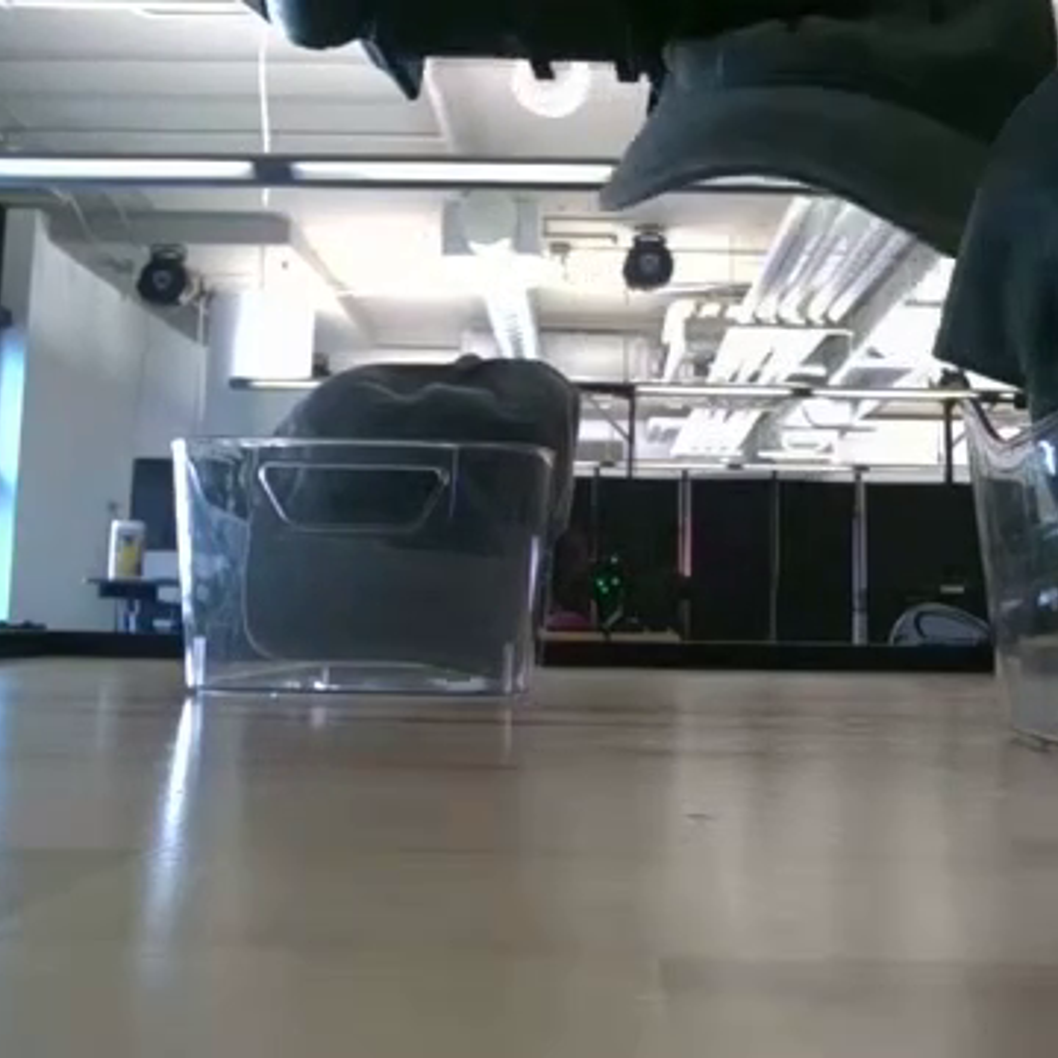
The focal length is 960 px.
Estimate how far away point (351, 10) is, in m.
0.457
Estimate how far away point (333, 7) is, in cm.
44.9
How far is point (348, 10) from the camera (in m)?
0.456
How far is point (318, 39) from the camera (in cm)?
47.0
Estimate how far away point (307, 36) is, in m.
0.468
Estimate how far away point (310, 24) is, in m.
0.458
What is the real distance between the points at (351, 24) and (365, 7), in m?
0.011
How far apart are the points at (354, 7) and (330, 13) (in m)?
0.012
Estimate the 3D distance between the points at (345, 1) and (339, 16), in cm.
0.9
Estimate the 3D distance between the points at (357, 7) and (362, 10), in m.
0.007
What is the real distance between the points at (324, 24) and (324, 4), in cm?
1.5
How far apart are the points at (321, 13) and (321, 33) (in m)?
0.016
